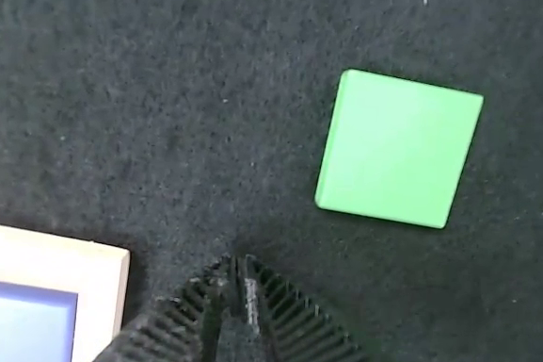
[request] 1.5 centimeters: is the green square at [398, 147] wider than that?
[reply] yes
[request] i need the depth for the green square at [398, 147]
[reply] I'd say 0.11 meters.
